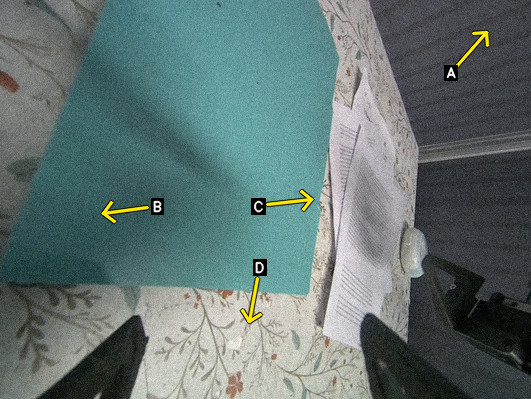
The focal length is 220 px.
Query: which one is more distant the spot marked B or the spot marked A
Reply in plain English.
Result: Between the spot marked B and the spot marked A, the object deeper in the scene is the spot marked A.
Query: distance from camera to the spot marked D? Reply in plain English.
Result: Along the camera's viewing axis, the spot marked D is 19.0 centimetres out.
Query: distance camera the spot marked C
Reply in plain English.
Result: The spot marked C appears at a camera distance of 26.4 centimetres.
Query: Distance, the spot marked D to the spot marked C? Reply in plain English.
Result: Taking depth into account, the spot marked D and the spot marked C are 13.9 centimetres apart.
